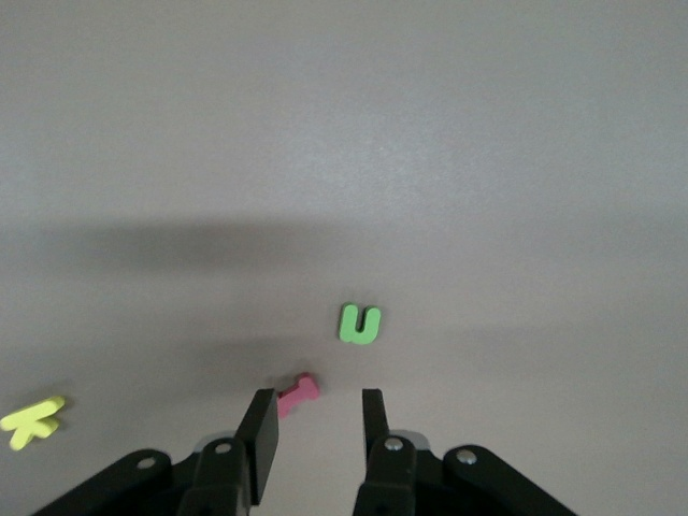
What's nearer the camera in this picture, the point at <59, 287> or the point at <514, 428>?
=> point at <59, 287>
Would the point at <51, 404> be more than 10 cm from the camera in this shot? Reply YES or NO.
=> YES
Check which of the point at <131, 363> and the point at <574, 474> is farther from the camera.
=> point at <574, 474>
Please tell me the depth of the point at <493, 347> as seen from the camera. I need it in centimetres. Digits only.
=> 27.6
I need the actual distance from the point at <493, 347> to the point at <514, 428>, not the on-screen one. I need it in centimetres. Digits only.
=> 6.2
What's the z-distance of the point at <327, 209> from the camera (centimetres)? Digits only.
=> 25.4
